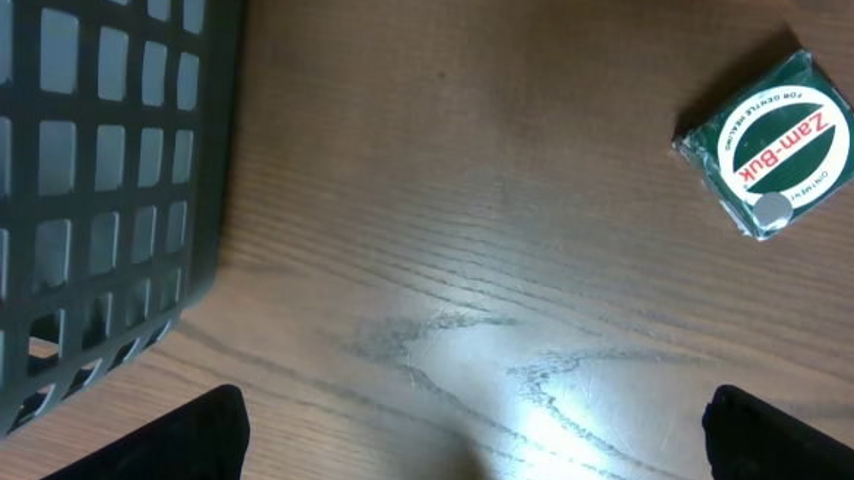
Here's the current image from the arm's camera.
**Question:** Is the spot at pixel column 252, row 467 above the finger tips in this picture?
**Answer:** no

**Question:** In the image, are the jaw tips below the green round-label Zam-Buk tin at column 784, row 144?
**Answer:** yes

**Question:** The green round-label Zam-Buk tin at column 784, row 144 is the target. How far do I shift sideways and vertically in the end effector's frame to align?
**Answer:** 14.3 cm to the right, 2.0 cm up

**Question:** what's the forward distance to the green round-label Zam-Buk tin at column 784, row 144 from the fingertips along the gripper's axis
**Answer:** 14.3 cm

